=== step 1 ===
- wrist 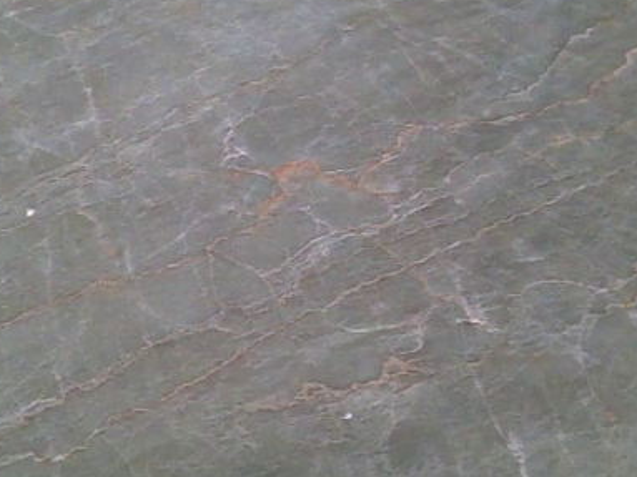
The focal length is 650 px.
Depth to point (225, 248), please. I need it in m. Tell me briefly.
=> 0.205 m.
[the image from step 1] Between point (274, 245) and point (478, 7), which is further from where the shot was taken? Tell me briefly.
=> It would be point (478, 7).
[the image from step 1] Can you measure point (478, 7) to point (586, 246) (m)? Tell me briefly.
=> About 0.136 m, straight-line.
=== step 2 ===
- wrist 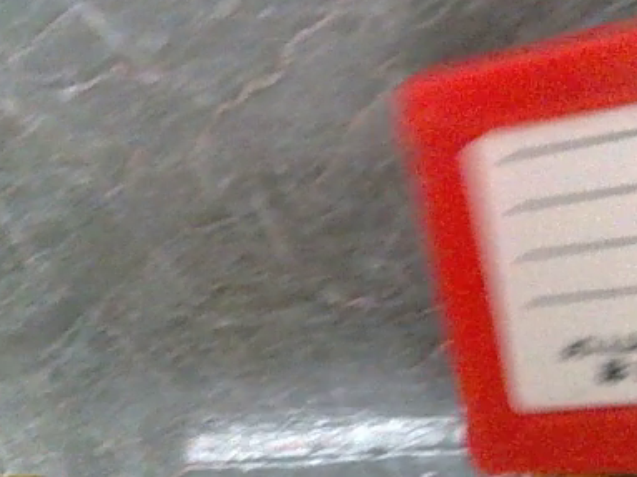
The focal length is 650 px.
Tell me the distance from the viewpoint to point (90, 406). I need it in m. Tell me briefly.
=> Around 0.112 m.
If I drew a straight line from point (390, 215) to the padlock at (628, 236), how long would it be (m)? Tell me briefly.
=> It's about 0.034 m.
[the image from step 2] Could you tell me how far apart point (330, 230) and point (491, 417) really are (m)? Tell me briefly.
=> Around 0.034 m, point to point.
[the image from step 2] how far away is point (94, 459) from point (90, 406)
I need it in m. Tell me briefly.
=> Approximately 0.012 m.
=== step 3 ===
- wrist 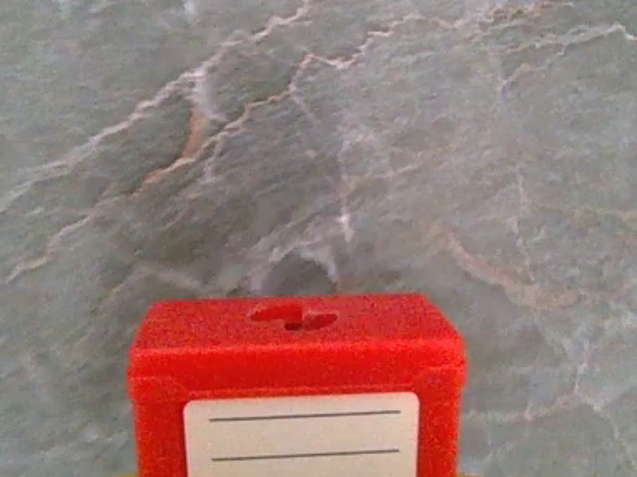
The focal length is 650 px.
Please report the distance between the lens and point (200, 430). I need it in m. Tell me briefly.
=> I'd estimate 0.073 m.
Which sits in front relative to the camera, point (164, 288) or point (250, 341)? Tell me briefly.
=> The closer one is point (250, 341).
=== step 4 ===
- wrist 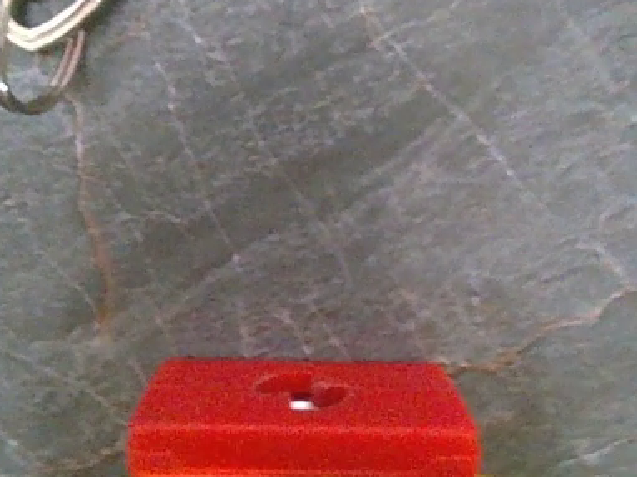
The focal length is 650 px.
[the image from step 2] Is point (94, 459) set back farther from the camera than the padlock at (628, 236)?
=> Yes.
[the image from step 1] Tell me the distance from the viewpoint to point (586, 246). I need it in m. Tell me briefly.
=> Somewhere near 0.200 m.
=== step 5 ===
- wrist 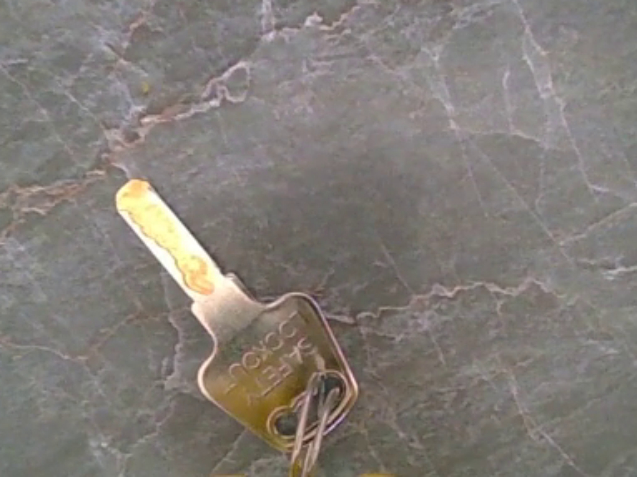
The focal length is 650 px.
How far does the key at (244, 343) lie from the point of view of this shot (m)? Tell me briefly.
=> The camera is 0.110 m from the key at (244, 343).
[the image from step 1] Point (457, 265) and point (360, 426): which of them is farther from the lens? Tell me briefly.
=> The farther one is point (457, 265).
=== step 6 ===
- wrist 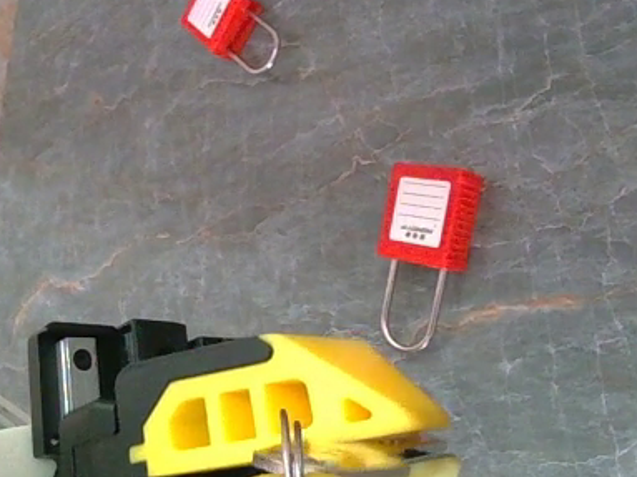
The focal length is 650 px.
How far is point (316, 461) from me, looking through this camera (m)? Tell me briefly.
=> Around 0.126 m.
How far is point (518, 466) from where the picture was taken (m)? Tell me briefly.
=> Point (518, 466) sits about 0.277 m away.
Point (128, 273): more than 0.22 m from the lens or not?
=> Yes.
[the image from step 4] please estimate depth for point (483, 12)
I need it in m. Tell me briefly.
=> Around 0.081 m.
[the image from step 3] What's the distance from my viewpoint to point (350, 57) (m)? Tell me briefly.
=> About 0.104 m from the camera.
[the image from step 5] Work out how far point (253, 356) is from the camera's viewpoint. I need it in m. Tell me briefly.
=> Around 0.110 m.
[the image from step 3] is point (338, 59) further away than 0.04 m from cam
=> Yes.
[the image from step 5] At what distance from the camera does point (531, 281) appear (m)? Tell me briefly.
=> Its depth is about 0.109 m.
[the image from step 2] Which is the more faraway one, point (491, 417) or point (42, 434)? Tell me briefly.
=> Point (42, 434) lies farther out.
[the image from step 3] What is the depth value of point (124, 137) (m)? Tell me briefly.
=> Estimated at 0.102 m.
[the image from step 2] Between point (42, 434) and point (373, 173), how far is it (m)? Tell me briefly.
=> About 0.080 m apart.
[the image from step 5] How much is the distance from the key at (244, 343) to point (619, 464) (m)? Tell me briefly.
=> About 0.067 m apart.
